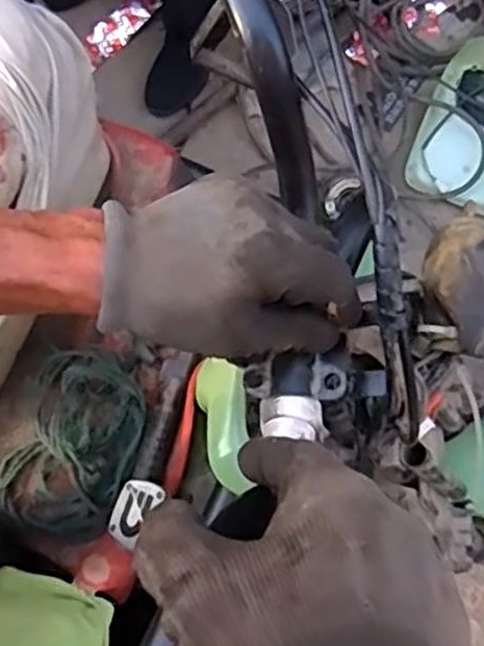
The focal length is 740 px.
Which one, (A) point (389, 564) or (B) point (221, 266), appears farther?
(B) point (221, 266)

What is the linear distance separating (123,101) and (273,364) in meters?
1.218

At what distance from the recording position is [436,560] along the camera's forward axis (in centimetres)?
26.1

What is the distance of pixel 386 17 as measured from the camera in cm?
148.4

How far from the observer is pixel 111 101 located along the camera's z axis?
150.8 cm

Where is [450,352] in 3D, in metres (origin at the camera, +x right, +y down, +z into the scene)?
(0.155, 0.021, 0.554)

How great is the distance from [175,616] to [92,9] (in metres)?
1.561

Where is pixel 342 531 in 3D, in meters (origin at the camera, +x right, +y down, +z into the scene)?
(0.032, 0.066, 0.246)

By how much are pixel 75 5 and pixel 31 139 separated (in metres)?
0.948

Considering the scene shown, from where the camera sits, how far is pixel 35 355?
40.93 inches

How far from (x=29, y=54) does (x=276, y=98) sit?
46.1 centimetres

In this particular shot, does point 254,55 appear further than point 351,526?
Yes

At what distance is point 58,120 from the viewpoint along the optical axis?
799mm

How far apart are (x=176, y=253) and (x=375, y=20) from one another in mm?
1322

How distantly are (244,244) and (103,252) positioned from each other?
0.225 ft

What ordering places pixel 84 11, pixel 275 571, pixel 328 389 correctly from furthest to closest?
pixel 84 11 → pixel 328 389 → pixel 275 571

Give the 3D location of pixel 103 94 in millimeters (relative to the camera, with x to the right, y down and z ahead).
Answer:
(-295, -486, 1518)

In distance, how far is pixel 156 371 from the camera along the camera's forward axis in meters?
1.022

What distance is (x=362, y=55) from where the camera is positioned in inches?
58.41

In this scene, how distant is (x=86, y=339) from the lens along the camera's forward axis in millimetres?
1039

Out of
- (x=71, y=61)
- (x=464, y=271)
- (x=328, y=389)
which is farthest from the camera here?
(x=71, y=61)

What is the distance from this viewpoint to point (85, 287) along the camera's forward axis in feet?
1.149

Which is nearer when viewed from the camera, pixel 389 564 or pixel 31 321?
pixel 389 564
